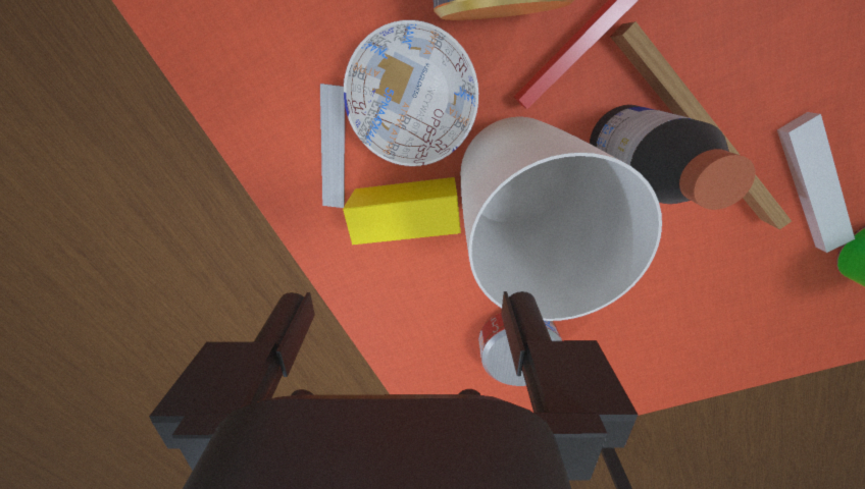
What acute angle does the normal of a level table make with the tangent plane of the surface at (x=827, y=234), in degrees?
approximately 89°

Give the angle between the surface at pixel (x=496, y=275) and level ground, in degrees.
approximately 89°

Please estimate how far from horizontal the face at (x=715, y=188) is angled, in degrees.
approximately 0°

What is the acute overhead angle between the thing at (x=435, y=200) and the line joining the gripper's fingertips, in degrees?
approximately 7°

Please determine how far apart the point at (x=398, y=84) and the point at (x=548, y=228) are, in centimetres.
approximately 16.5 cm

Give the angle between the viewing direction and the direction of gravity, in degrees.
approximately 28°

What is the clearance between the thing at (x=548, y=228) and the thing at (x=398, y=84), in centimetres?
approximately 1.0 cm

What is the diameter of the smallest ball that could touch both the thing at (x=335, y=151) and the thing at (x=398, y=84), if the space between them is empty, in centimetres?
approximately 1.9 cm

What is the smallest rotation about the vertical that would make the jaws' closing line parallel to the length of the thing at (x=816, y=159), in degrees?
approximately 52°

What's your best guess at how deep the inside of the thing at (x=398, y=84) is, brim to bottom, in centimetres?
approximately 3.0 cm

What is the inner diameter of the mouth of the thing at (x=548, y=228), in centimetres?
approximately 9.5 cm

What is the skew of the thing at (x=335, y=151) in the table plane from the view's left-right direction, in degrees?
approximately 83°

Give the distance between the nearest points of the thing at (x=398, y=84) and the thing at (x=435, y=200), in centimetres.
approximately 2.3 cm

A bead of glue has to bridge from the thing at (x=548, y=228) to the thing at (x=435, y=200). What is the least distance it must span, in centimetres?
approximately 0.3 cm

